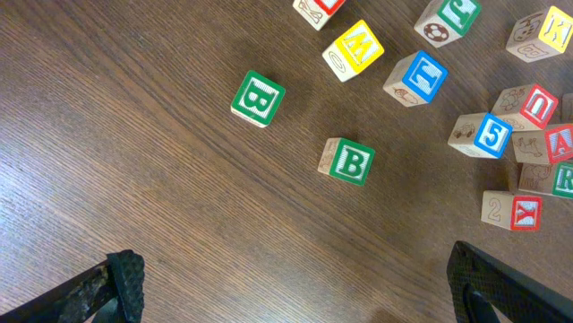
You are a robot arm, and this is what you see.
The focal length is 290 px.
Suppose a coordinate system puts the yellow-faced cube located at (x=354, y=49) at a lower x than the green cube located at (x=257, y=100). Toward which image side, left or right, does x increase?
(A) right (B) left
B
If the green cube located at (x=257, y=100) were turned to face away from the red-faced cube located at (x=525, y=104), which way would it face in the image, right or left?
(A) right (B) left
B
